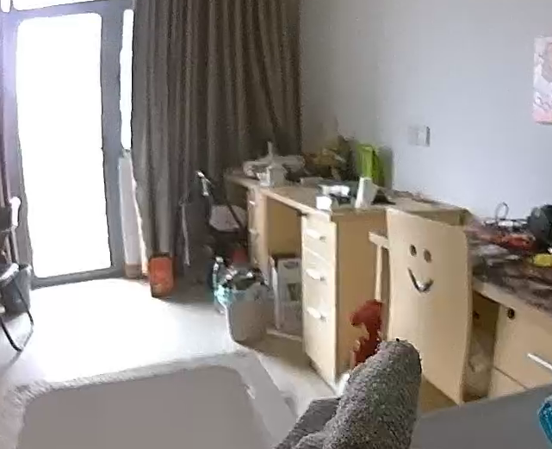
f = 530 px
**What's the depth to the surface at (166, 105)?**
3611 millimeters

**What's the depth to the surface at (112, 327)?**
2866 millimeters

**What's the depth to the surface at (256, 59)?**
3750 millimeters

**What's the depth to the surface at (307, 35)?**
3627 millimeters

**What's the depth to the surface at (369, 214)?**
1884 millimeters

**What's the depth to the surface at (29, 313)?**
2980 millimeters

